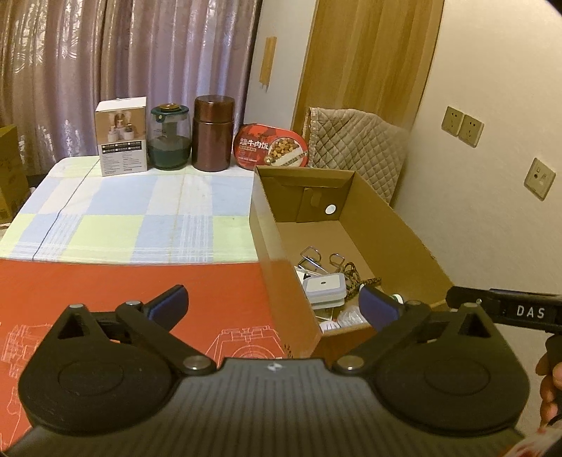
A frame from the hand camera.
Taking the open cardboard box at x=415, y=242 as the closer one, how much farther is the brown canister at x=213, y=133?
about 27.3 centimetres
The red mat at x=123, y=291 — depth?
about 35.2 centimetres
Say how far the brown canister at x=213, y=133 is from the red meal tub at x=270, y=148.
about 16.0 centimetres
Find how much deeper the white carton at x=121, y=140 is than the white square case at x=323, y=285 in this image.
about 19.2 centimetres
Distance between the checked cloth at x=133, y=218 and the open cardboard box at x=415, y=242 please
about 52.5 centimetres
